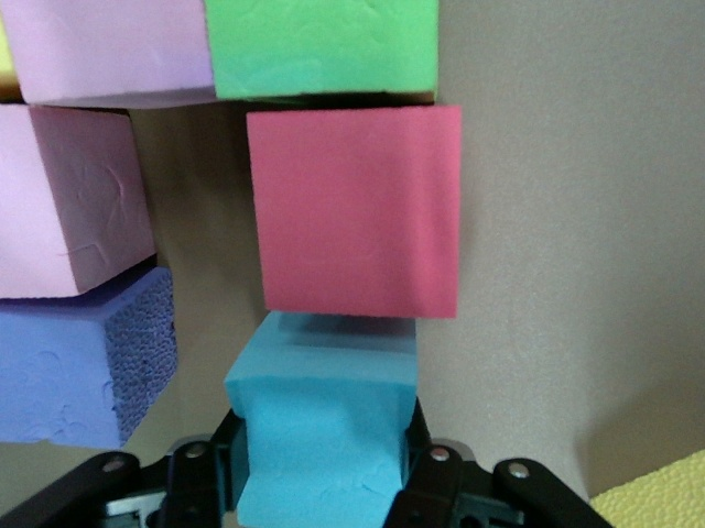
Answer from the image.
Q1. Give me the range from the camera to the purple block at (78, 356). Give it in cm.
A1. 15.5 cm

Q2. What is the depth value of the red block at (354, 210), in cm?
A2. 12.0 cm

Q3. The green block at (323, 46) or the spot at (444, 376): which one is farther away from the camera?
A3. the spot at (444, 376)

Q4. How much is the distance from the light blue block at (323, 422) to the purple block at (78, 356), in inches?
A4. 3.7 in

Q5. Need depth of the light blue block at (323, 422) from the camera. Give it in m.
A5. 0.137 m

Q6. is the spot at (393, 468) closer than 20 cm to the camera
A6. yes

